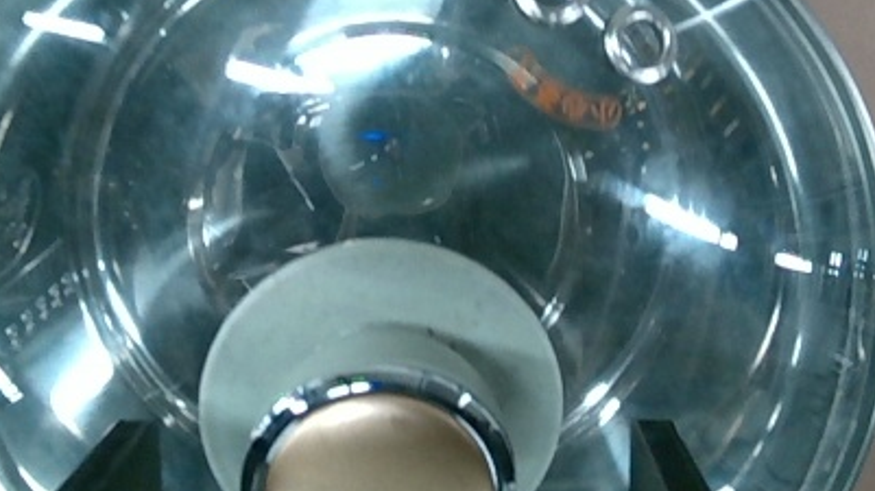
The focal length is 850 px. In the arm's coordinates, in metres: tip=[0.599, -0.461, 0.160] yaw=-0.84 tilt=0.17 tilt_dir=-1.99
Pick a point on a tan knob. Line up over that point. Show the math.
Tan knob: pixel (378, 489)
Spot straight below the gripper: (396, 442)
Error right in the image ≈ -0.002 m
Error up in the image ≈ 0.011 m (measured in the arm's xy plane; from this camera angle, the point appears below the landing spot)
Image right, in the arm's axes = (cos(yaw), sin(yaw)) = (cos(-0.84), sin(-0.84)) = (0.667, -0.745)
Image up, in the arm's axes = (-sin(yaw), cos(yaw)) = (0.745, 0.667)
Move = error right · image right + error up · image up = -0.002 · (0.667, -0.745) + 0.011 · (0.745, 0.667) = (0.007, 0.009) m
New position = tip + move = (0.599, -0.461) + (0.007, 0.009) = (0.606, -0.452) m
Length of the move = √(0.007² + 0.009²) = 0.011 m
Already lined up (within 0.02 m)? 0.011 < 0.02, so yes
